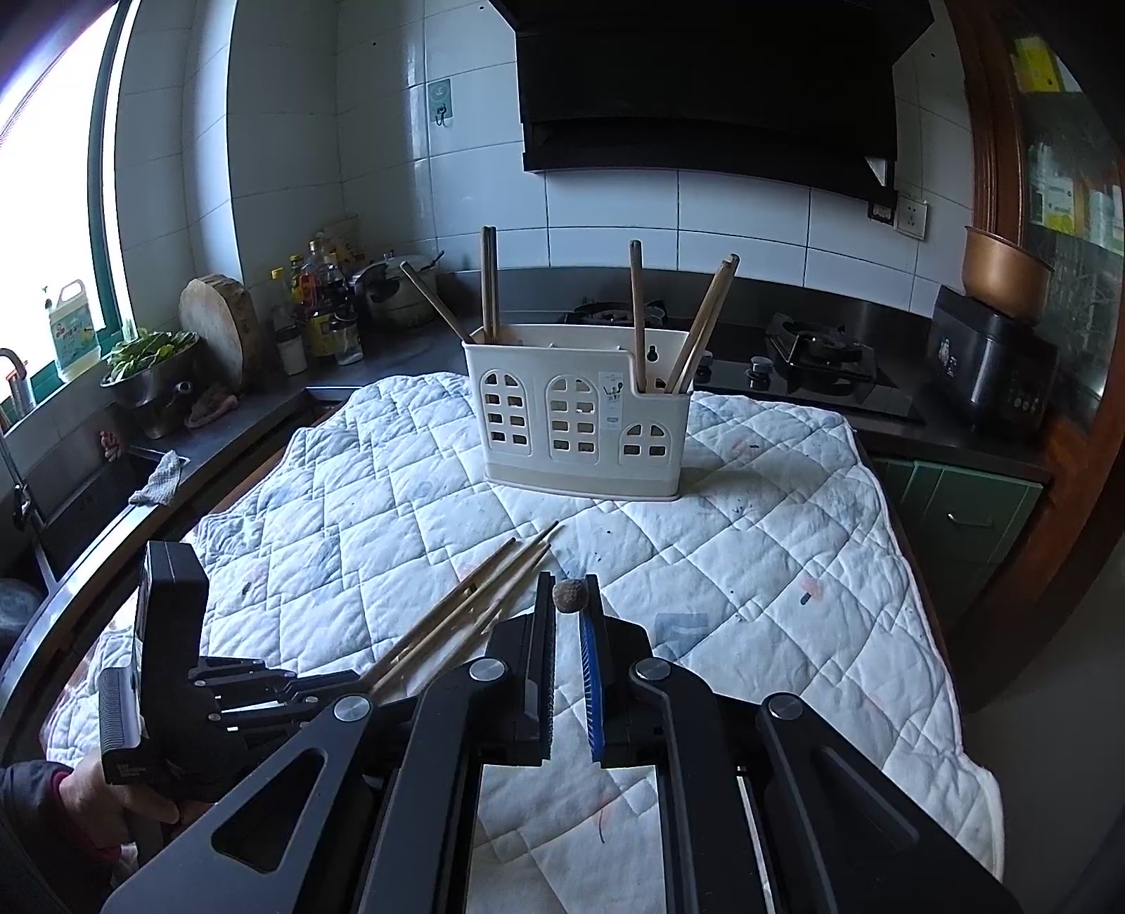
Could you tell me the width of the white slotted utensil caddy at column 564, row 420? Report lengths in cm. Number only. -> 18.6
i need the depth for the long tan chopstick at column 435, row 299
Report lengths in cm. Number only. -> 31.9
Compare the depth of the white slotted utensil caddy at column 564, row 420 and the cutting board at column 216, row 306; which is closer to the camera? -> white slotted utensil caddy
